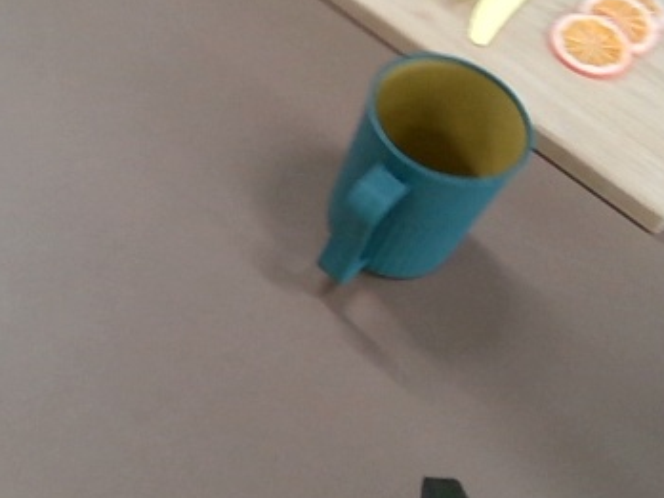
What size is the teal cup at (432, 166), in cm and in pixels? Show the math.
Real size ≈ 11.8 cm
Edge pixels: (392, 275), (471, 64)
Apparent size = √((471 − 392)² + (275 − 64)²) = 225 px
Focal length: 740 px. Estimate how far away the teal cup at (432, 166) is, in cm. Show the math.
Distance from the camera = focal length × real size / apparent size = 740 × 11.8 / 225 = 38.8 cm
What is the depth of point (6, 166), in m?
0.413
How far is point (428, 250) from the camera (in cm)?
39.0
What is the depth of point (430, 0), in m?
0.526
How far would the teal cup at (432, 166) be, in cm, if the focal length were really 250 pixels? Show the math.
Distance from the camera = focal length × real size / apparent size = 250 × 11.8 / 225 = 13.1 cm
